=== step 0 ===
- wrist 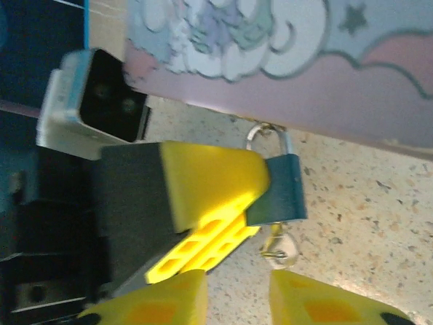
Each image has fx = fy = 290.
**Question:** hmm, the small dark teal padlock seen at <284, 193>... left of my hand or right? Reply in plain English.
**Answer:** I'd say right.

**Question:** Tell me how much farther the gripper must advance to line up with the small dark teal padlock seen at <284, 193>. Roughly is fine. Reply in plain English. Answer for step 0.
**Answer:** The small dark teal padlock seen at <284, 193>: 1 inch.

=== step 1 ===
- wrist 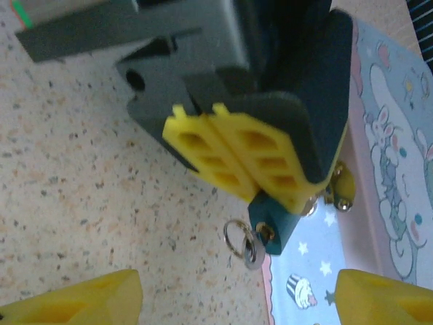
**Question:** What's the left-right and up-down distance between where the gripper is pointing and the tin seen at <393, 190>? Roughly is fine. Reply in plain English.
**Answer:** You'd go 3 inches to the right and 0 inches up.

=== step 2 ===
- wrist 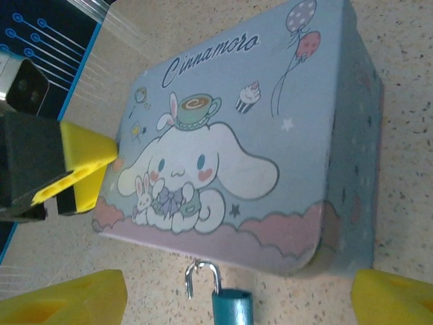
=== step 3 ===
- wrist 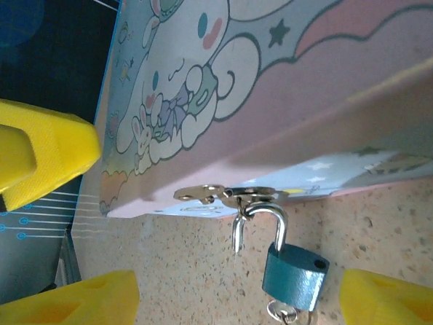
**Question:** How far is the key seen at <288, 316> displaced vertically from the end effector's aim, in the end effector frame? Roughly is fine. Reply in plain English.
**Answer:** Nudge it 2 inches down.

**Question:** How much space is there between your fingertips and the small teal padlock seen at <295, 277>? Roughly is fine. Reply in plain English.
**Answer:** About 1 inch from the small teal padlock seen at <295, 277>.

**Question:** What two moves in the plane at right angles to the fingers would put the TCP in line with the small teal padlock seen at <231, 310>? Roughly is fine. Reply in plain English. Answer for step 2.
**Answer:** Shift 0 inches to the left and 3 inches down.

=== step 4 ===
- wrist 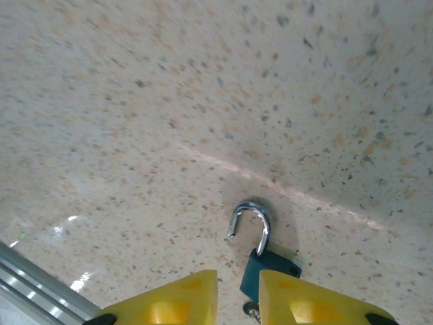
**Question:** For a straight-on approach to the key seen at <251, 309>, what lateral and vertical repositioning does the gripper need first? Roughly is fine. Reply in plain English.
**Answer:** Shift 0 inches to the right and 2 inches down.

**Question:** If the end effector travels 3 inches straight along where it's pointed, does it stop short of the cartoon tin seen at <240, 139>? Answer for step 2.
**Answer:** Nope.

